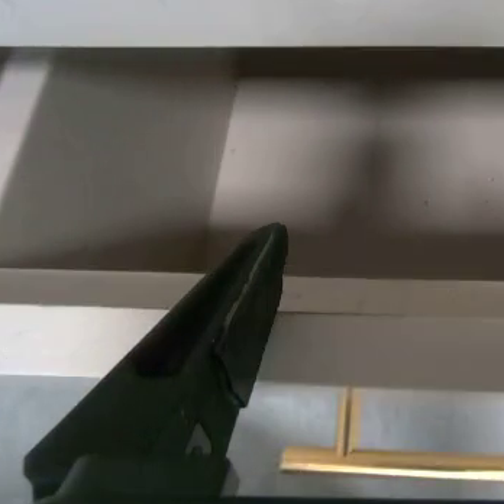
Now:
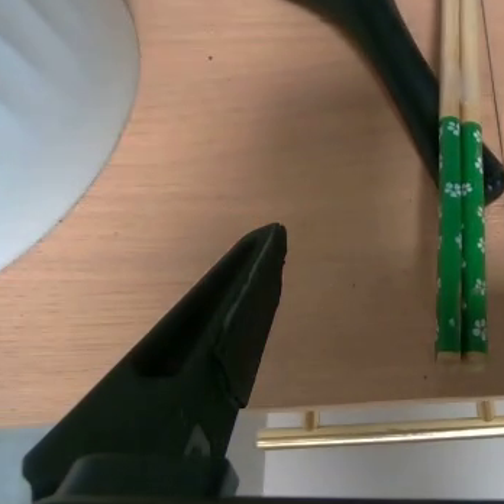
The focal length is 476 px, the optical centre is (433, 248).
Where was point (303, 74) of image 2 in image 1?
out of view
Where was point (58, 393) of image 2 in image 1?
out of view
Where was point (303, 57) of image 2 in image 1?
out of view
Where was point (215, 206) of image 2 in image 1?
out of view
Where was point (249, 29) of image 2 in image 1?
out of view
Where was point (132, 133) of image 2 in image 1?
out of view
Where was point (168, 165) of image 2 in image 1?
out of view
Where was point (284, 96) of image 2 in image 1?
out of view
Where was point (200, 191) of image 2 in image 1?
out of view
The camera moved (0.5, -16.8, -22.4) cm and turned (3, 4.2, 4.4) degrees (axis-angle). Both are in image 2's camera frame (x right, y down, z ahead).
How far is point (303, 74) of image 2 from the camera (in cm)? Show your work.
Match in image 1: out of view, so can't triangulate
Estimated depth ≈ 20.3 cm
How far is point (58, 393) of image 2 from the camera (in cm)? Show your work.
Match in image 1: out of view, so can't triangulate
Estimated depth ≈ 15.0 cm
